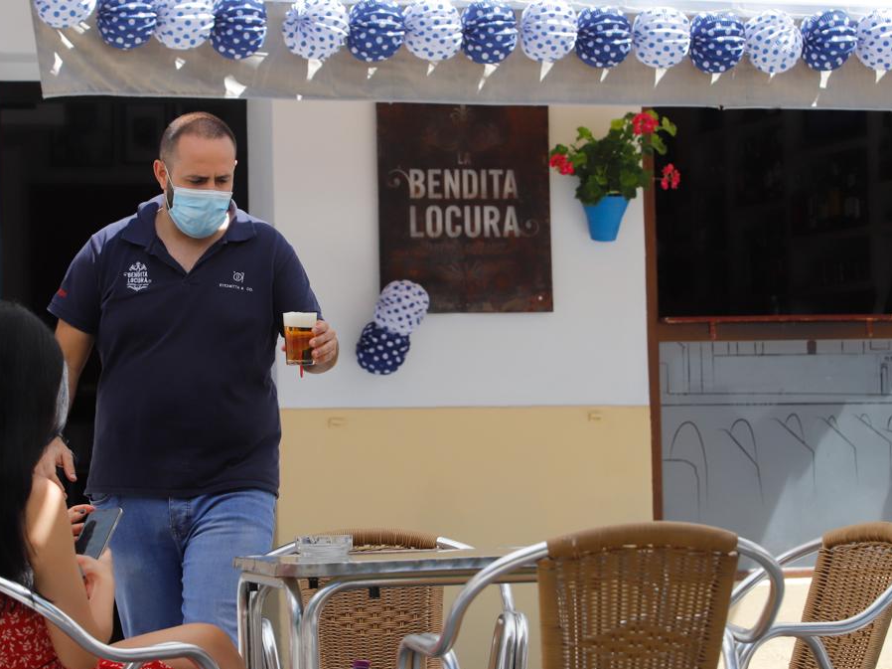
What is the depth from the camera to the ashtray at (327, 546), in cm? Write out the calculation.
Edges: (295, 546), (352, 546)
Physical span across the view ≈ 13.8 cm
Span in the image = 352 - 295 = 57 px
Focal length ≈ 2930 px
Distance from the camera = focal length * physical span / span in the image = 2930 * 13.8 / 57 = 709.4 cm
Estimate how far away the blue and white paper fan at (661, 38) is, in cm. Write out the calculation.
Edges: (661, 7), (661, 68)
Physical span across the view ≈ 25.3 cm
Span in the image = 68 - 7 = 61 px
Distance from the camera = focal length * physical span / span in the image = 2930 * 25.3 / 61 = 1215.2 cm
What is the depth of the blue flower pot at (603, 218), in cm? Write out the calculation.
Edges: (607, 195), (607, 242)
Physical span across the view ≈ 22.3 cm
Span in the image = 242 - 195 = 47 px
Distance from the camera = focal length * physical span / span in the image = 2930 * 22.3 / 47 = 1390.2 cm
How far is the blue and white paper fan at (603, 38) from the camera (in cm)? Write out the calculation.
Edges: (603, 7), (603, 69)
Physical span across the view ≈ 25.5 cm
Span in the image = 69 - 7 = 62 px
Distance from the camera = focal length * physical span / span in the image = 2930 * 25.5 / 62 = 1205.1 cm
